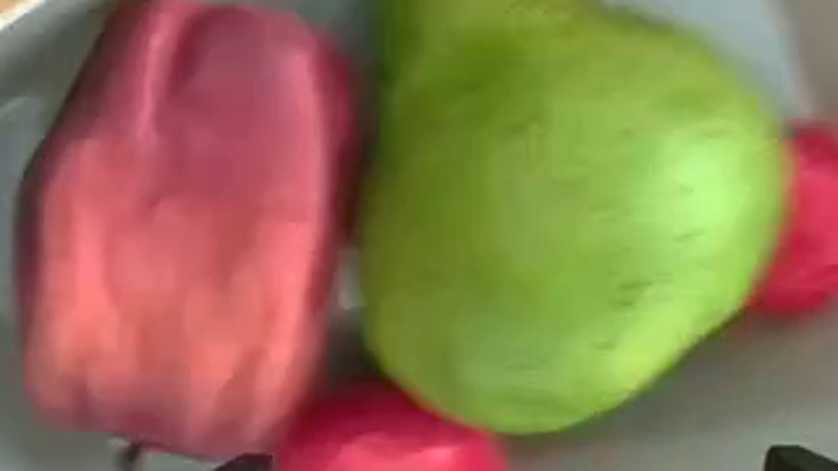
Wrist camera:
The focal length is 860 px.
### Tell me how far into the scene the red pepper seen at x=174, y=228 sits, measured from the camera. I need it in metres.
0.128

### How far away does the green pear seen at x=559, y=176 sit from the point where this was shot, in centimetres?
12.8

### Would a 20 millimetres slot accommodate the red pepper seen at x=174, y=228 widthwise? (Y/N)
N

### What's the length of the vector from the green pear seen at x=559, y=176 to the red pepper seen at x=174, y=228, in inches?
2.3

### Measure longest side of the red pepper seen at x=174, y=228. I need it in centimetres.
7.0

